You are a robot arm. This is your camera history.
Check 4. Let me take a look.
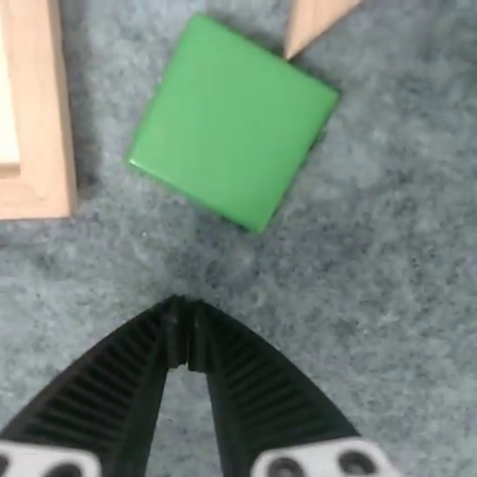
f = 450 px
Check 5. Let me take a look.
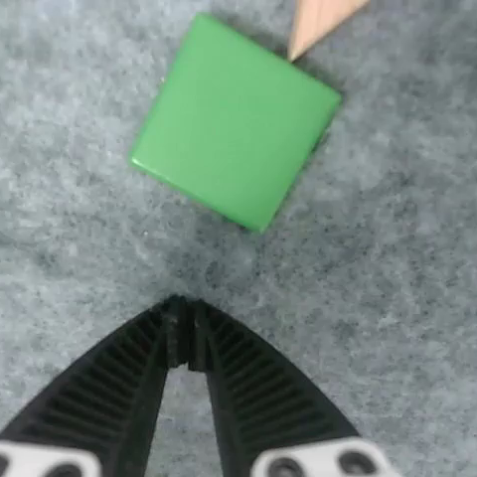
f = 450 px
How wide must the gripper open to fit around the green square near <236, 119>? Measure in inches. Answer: 1.4
